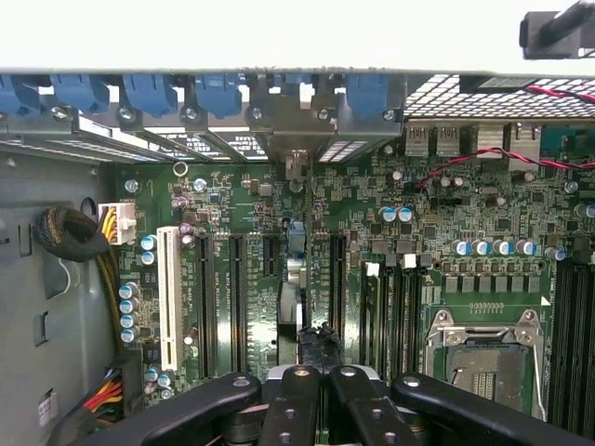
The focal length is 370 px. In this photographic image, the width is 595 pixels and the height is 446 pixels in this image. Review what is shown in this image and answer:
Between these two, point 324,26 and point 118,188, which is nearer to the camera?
point 324,26

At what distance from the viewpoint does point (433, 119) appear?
0.615 feet

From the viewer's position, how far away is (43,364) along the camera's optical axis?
0.17 metres

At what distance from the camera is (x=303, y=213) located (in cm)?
22.4

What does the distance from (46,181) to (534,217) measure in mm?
272

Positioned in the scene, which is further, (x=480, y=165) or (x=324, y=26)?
(x=480, y=165)

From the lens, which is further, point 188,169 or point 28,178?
point 188,169

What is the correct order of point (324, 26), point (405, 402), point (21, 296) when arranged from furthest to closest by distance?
point (21, 296) > point (405, 402) > point (324, 26)

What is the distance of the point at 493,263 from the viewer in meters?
0.23

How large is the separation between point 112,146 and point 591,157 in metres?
0.27

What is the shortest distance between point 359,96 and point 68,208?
0.486ft

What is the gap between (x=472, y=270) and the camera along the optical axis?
0.23 m

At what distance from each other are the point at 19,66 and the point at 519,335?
0.885 feet

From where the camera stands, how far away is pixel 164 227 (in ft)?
0.73

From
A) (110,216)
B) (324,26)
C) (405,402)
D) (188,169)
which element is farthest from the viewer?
(188,169)

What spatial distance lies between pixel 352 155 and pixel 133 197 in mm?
135

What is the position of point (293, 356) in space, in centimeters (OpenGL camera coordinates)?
(-0.1, -5.4, -15.3)

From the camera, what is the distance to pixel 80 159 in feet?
0.61

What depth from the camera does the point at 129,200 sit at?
22.2cm

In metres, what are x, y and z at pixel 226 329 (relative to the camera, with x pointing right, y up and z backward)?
(-0.044, -0.064, -0.230)

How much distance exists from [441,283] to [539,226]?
71mm

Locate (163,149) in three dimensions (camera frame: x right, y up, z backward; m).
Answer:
(-0.060, 0.035, -0.165)

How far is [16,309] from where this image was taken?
154 millimetres
